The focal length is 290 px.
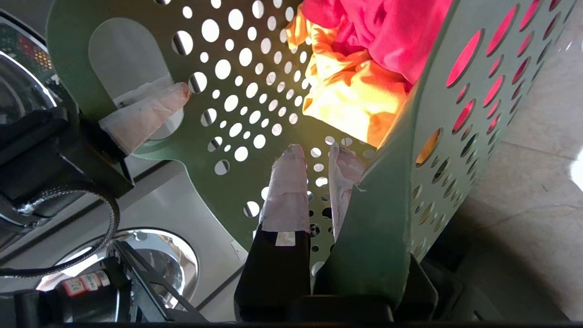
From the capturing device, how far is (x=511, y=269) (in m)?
0.475

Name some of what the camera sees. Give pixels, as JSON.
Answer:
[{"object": "chrome-rimmed round door", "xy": [167, 265]}]

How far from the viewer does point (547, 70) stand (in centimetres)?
30.9

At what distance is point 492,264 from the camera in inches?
18.88

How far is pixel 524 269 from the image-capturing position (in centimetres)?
47.0
